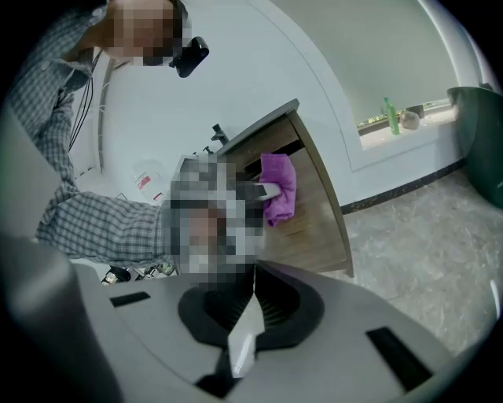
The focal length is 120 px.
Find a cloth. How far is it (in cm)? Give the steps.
Position in the image: (278, 171)
Edges: (277, 154), (277, 223)
Size in pixels = 223 - 154 = 69 px
Physical size ≈ 13.6 cm
Depth = focal length · physical size / size in pixels = 120 · 13.6 / 69 = 23.7 cm
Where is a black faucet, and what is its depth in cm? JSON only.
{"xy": [218, 134], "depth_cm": 58.9}
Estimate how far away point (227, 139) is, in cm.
66.9
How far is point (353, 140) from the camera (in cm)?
50.9
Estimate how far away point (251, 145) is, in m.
0.247
